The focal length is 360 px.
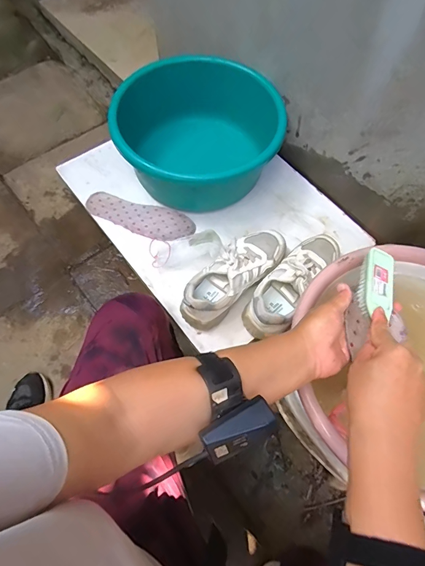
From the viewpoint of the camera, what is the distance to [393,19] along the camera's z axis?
51.5cm

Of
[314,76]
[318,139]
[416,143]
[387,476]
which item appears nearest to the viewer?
[387,476]

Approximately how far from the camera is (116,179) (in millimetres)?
836

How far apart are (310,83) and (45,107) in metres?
1.185

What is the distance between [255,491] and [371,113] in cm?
87.0

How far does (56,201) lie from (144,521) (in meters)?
1.102

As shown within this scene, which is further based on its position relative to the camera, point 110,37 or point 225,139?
point 110,37

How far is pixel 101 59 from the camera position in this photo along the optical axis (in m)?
1.517

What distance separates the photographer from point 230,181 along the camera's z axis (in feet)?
2.340

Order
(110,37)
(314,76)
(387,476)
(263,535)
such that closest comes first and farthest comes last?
(387,476)
(314,76)
(263,535)
(110,37)

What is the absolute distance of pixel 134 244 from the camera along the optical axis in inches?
29.97

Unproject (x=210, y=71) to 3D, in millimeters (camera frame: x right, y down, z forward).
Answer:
(-5, -459, 787)

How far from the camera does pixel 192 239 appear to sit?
76.1cm

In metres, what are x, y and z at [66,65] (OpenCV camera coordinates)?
(-0.669, -0.998, 1.663)

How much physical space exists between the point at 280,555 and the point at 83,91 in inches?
68.31

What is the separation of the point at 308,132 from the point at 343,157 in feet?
0.324

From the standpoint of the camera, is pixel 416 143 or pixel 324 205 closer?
pixel 416 143

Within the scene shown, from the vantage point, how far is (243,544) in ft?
2.810

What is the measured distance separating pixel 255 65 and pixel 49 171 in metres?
0.864

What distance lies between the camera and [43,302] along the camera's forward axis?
1107 mm

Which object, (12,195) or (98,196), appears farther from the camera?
(12,195)

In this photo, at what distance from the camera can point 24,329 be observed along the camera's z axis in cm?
107.4

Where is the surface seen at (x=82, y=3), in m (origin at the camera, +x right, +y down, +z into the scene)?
(-0.597, -1.285, 1.665)
